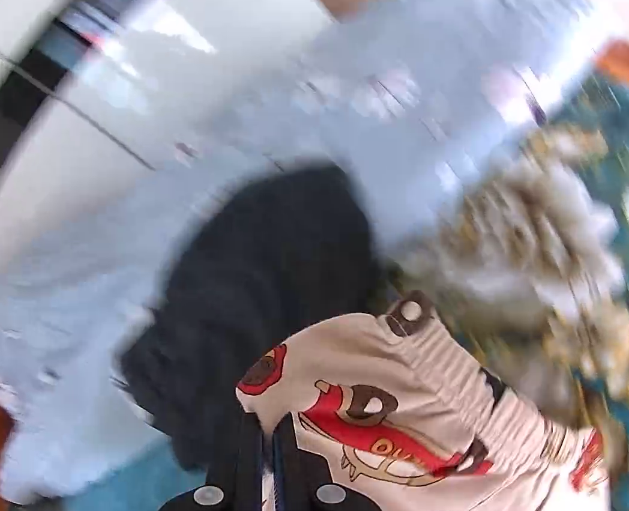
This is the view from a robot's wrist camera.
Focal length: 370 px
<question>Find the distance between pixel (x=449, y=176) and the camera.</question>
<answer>44.3 cm</answer>
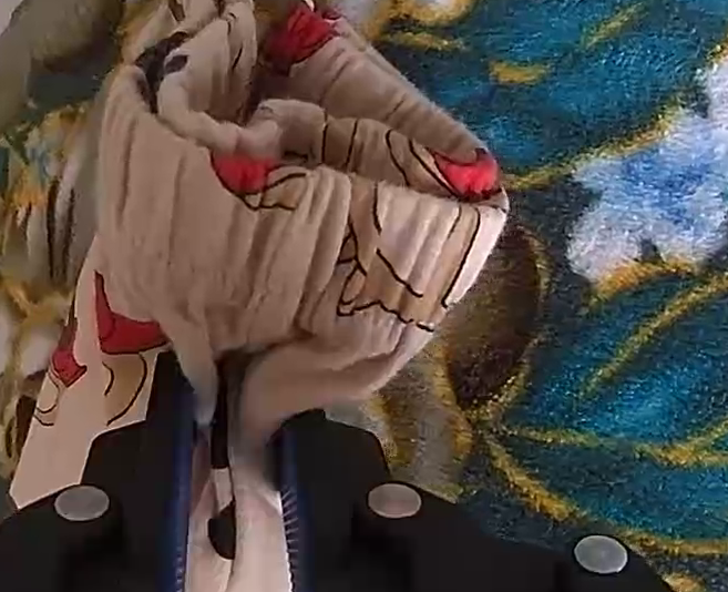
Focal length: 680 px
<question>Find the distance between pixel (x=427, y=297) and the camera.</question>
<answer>10.7 cm</answer>
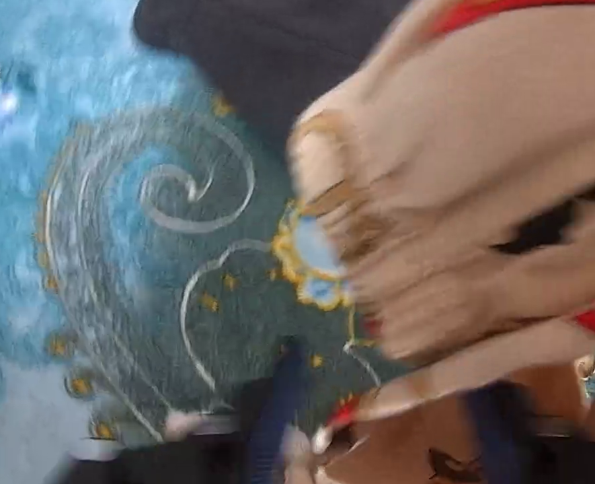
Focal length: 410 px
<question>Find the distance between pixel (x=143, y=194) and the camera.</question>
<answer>24.1 cm</answer>
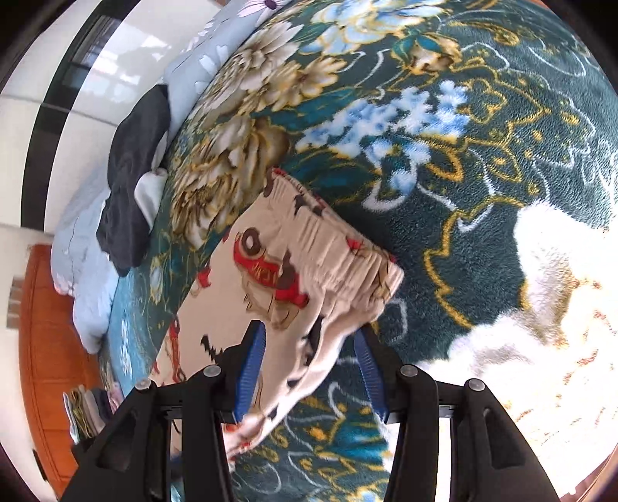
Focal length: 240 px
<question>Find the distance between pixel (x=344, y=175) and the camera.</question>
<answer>15.3 cm</answer>
